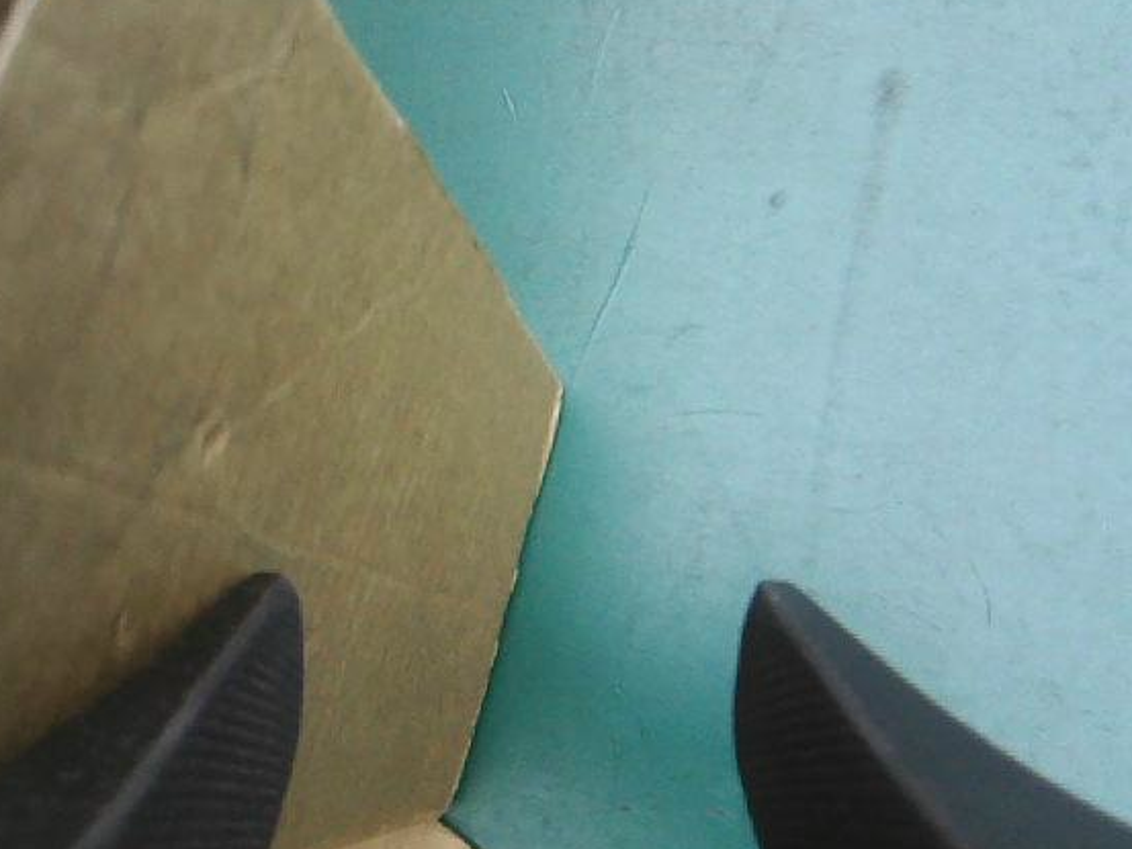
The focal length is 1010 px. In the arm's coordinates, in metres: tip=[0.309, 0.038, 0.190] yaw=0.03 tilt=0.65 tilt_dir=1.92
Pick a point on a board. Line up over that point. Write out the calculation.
Board: pixel (201, 352)
Spot straight below the gripper: (622, 648)
Offset right in the image ≈ -0.025 m
Offset up in the image ≈ 0.028 m
Image right, in the arm's axes = (cos(yaw), sin(yaw)) = (cos(0.03), sin(0.03)) = (1.000, 0.030)
Image up, in the arm's axes = (-sin(yaw), cos(yaw)) = (-0.030, 1.000)
Move = offset right × image right + offset up × image up = -0.025 × (1.000, 0.030) + 0.028 × (-0.030, 1.000) = (-0.026, 0.027) m
New position = tip + move = (0.309, 0.038) + (-0.026, 0.027) = (0.283, 0.065) m
Length of the move = √((-0.026)² + 0.027²) = 0.037 m
Already lined up (within 0.02 m)? 0.037 ≥ 0.02, so no
